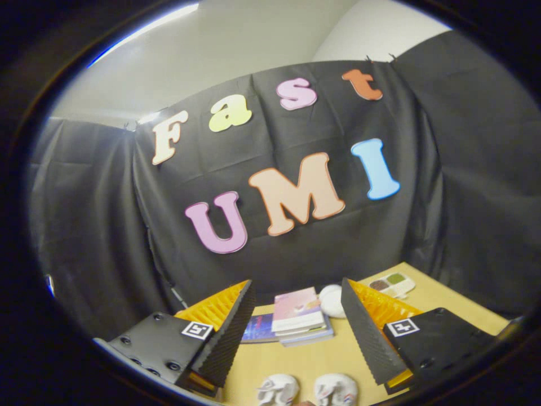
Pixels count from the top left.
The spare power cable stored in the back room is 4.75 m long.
between point (234, 216) and point (367, 180) which is further from camera

point (234, 216)

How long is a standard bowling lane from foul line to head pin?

It's 60 feet, or about 18.3 m.

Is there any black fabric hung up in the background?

Yes, there is.

How far does the camera sit from the point at (393, 285) in inches? No need to be exact.

20

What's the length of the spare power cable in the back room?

4.75 m

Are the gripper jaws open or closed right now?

The jaws are open, with a wide gap between them.

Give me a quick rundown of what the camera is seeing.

A fisheye view shows two black and orange gripper fingers reaching over a light wood tabletop with books, a pair of white shoes and a few other small items. Behind it hangs a black cloth with big colourful letters on it.

